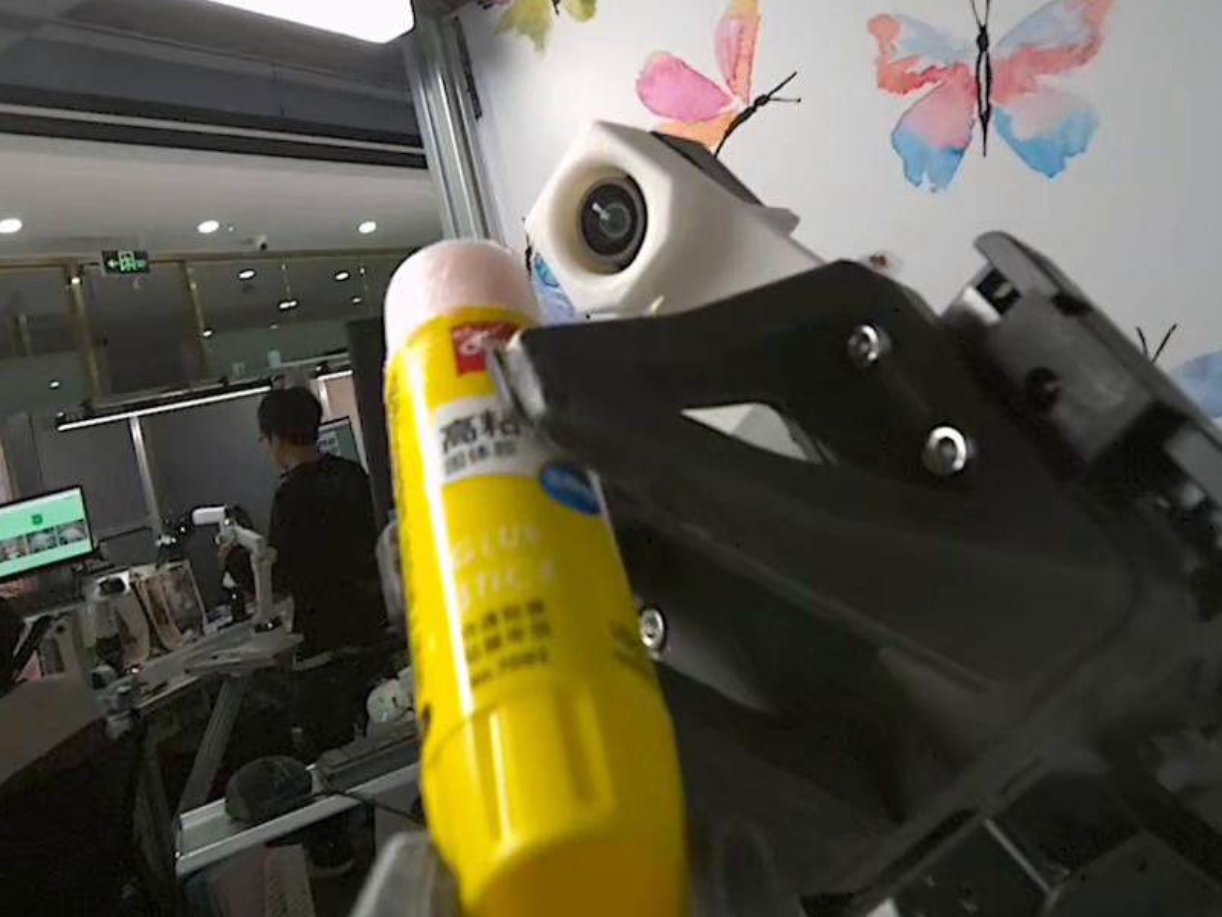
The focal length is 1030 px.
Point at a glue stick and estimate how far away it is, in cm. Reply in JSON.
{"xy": [552, 754], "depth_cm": 9.1}
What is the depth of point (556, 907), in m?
0.09
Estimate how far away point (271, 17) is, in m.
0.64
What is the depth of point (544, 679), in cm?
9.6
